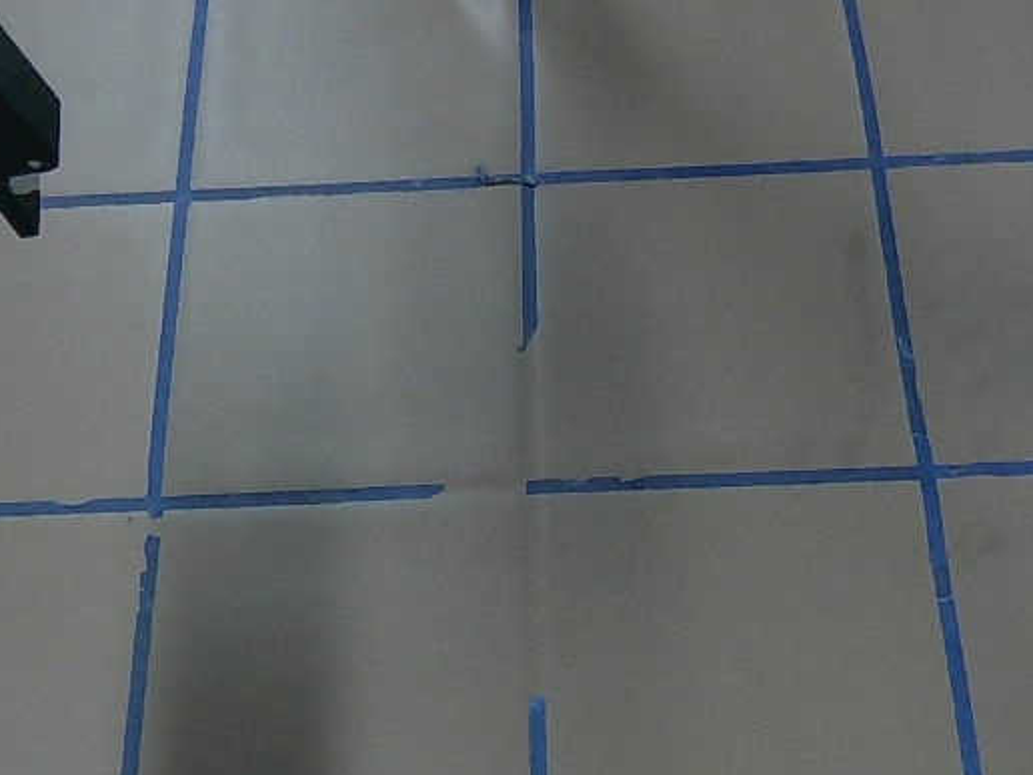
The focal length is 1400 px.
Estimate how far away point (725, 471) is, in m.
0.877
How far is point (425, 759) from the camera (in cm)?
81.3
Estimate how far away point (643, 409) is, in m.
0.904
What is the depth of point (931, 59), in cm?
100.1
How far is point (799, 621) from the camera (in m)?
0.836
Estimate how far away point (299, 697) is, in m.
0.836
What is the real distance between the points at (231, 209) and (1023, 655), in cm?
60.3
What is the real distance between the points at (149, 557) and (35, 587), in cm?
7.4
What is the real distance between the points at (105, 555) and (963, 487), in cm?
53.7
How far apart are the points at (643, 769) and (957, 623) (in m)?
0.208
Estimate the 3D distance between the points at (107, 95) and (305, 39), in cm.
15.2
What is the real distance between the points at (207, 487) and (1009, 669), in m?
0.506
